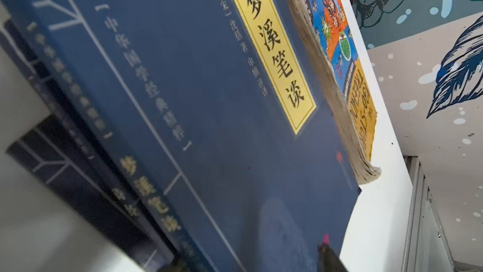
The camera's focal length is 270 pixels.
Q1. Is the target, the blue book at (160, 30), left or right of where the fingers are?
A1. Left.

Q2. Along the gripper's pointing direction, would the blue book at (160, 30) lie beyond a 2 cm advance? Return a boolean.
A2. True

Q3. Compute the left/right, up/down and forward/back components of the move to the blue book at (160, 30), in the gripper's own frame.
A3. 3.4 cm to the left, 6.8 cm up, 3.6 cm forward.

